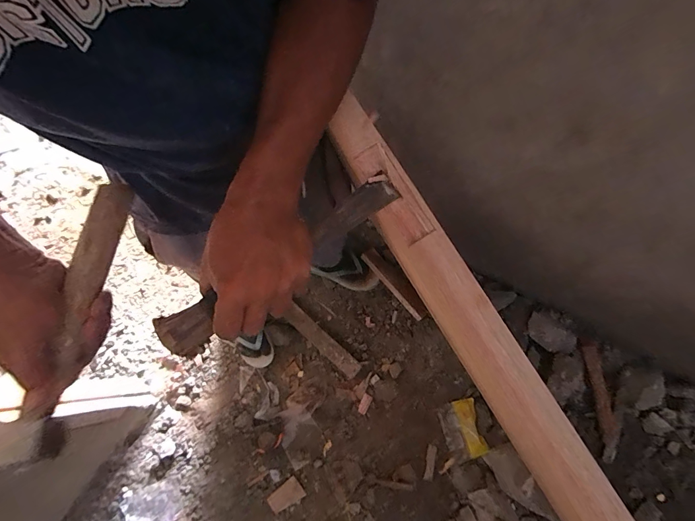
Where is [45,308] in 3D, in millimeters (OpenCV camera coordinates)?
(-262, 42, 321)

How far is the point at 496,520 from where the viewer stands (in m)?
0.962

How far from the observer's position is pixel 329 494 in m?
0.994

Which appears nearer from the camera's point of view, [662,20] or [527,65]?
[662,20]

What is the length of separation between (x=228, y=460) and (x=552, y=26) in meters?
1.147

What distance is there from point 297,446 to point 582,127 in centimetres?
99.8

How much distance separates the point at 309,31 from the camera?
0.298 meters

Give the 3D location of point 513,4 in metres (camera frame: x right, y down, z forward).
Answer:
(0.187, -0.288, 0.416)

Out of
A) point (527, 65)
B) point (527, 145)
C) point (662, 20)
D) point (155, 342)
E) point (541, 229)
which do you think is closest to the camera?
point (662, 20)

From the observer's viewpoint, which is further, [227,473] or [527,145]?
[227,473]

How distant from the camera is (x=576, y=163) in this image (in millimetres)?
552

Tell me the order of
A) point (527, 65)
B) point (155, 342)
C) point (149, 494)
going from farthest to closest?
point (155, 342)
point (149, 494)
point (527, 65)

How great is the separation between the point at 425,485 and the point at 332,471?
0.251 meters

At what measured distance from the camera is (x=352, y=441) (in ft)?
3.371

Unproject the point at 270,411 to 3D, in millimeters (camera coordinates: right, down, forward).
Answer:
(-219, 433, 1058)

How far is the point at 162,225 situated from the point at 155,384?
75.1 cm

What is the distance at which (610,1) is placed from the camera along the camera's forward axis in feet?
1.193

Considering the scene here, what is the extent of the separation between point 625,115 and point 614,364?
830 mm

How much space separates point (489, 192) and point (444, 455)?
73.2 centimetres

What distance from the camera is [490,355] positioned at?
1.048ft

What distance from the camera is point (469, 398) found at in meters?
1.035

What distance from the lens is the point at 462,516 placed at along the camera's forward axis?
972 millimetres

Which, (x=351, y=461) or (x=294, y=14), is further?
(x=351, y=461)
